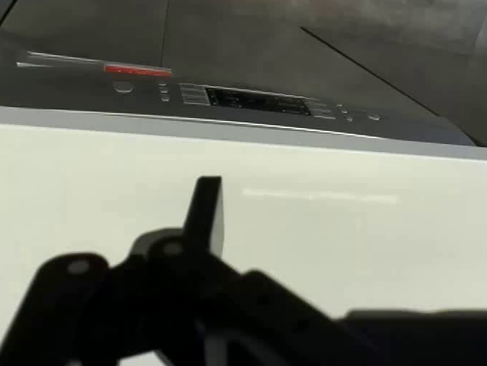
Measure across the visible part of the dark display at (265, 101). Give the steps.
Actual size: about 11.6 cm
Edges: (208, 96), (306, 106)
Size in pixels = sqrt((306 - 208)^2 + (106 - 96)^2) = 99 px
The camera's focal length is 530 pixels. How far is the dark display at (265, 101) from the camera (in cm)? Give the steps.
Depth = focal length * actual size / size in pixels = 530 * 11.6 / 99 = 62.1 cm
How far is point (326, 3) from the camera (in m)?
1.395
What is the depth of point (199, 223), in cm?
12.9
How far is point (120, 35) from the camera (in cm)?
82.7
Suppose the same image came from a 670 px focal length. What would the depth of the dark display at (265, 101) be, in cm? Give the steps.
Depth = focal length * actual size / size in pixels = 670 * 11.6 / 99 = 78.5 cm
